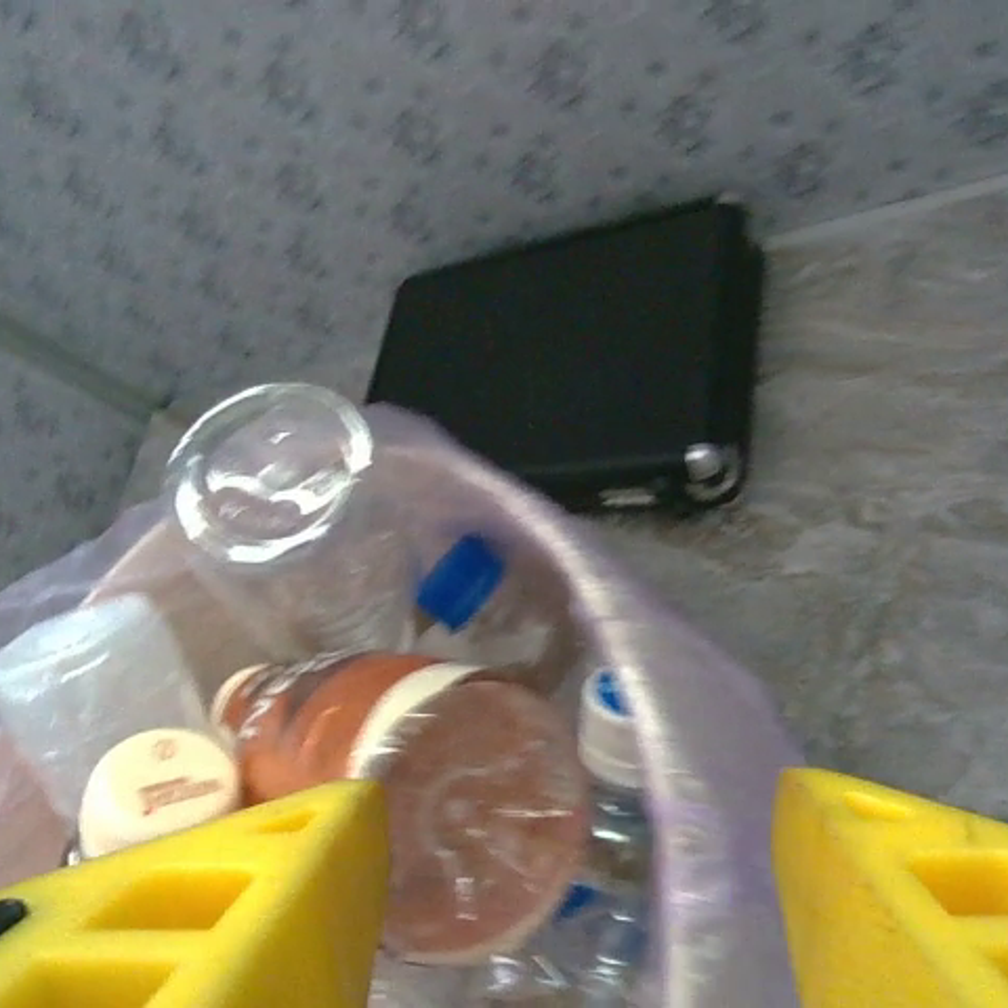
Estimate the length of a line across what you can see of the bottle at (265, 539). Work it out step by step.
True size ≈ 4.7 cm
Endpoints: (195, 564), (385, 497)
Size in pixels = sqrt((385 - 195)^2 + (564 - 497)^2) = 201 px
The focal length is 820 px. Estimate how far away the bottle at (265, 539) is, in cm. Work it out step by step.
Depth = focal length * true size / size in pixels = 820 * 4.7 / 201 = 19.2 cm
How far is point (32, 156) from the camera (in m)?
0.62
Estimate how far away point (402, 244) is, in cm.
66.6
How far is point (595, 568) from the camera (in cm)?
18.5
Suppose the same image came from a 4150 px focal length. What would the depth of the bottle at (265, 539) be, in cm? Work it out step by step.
Depth = focal length * true size / size in pixels = 4150 * 4.7 / 201 = 97.0 cm
